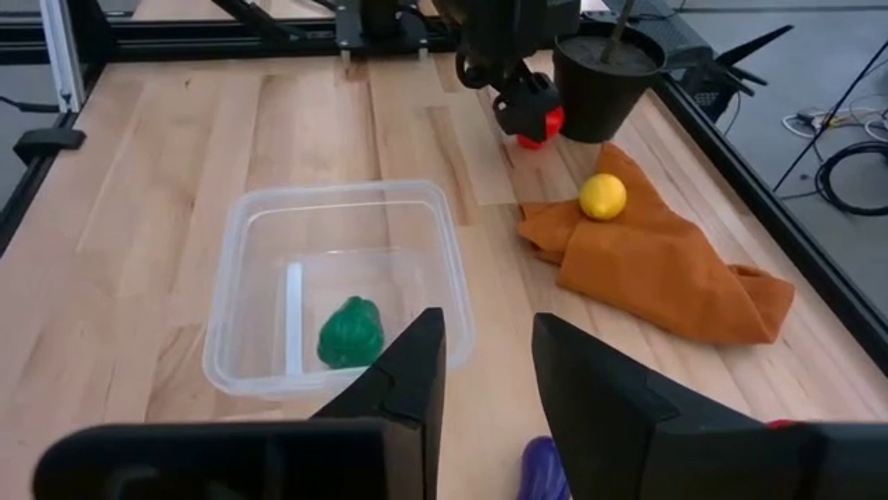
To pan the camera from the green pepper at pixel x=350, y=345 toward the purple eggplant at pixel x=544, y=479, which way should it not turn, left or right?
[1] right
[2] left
2
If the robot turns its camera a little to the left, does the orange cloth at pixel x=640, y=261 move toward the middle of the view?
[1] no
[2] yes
1
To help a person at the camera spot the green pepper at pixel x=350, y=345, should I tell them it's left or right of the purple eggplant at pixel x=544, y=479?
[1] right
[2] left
2
